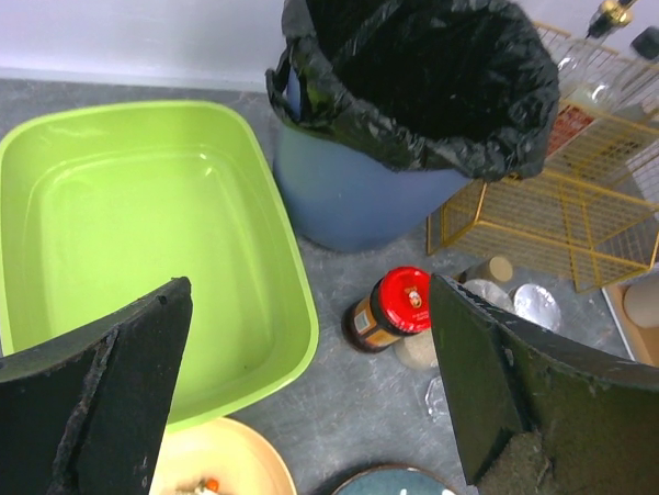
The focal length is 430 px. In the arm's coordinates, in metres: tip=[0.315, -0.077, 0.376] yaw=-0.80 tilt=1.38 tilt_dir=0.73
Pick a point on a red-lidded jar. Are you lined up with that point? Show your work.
Red-lidded jar: pixel (394, 313)
Spot straight below the gripper: (239, 401)
Error right in the image: about 0.135 m
Error up in the image: about 0.075 m
Image right, in the arm's axes = (cos(yaw), sin(yaw)) = (cos(-0.80), sin(-0.80)) = (0.697, -0.717)
Image up, in the arm's axes = (-sin(yaw), cos(yaw)) = (0.717, 0.697)
Move = error right * image right + error up * image up = 0.135 * (0.697, -0.717) + 0.075 * (0.717, 0.697) = (0.148, -0.045) m
New position = tip + move = (0.315, -0.077) + (0.148, -0.045) = (0.463, -0.122) m
Length of the move = sqrt(0.148^2 + (-0.045)^2) = 0.155 m
Lined up (within 0.02 m)? 0.155 >= 0.02, so no
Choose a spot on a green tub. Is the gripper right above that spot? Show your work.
Green tub: pixel (124, 198)
Spot straight below the gripper: (239, 401)
Error right in the image: about -0.155 m
Error up in the image: about 0.238 m
Image right, in the arm's axes = (cos(yaw), sin(yaw)) = (cos(-0.80), sin(-0.80)) = (0.697, -0.717)
Image up, in the arm's axes = (-sin(yaw), cos(yaw)) = (0.717, 0.697)
Move = error right * image right + error up * image up = -0.155 * (0.697, -0.717) + 0.238 * (0.717, 0.697) = (0.063, 0.277) m
New position = tip + move = (0.315, -0.077) + (0.063, 0.277) = (0.378, 0.200) m
Length of the move = sqrt(0.063^2 + 0.277^2) = 0.284 m
Lined up (within 0.02 m)? 0.284 >= 0.02, so no
